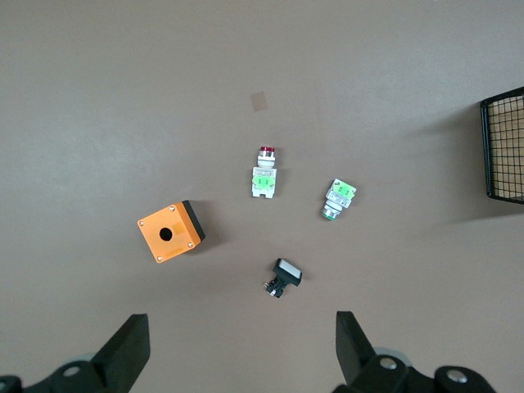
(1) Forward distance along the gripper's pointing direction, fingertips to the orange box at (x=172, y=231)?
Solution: 342 mm
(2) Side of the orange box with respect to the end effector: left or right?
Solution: left
